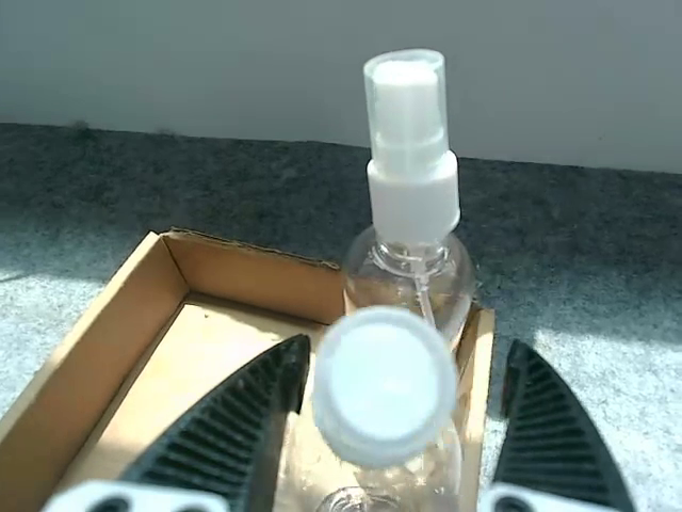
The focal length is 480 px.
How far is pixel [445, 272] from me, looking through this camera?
about 13.7 centimetres
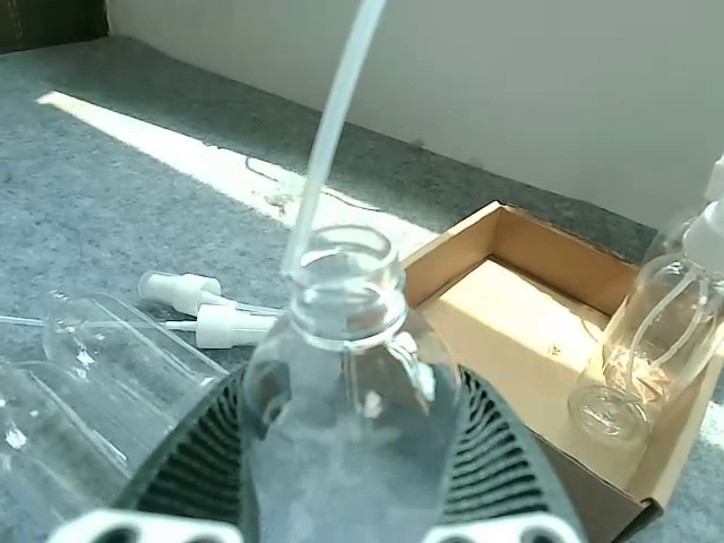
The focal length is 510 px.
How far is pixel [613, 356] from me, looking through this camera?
about 27.1 centimetres
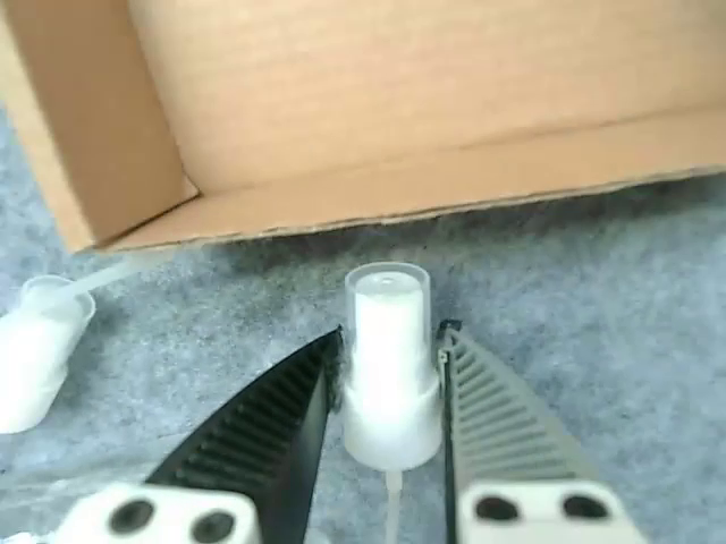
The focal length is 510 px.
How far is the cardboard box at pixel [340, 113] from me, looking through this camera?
about 11.9 centimetres
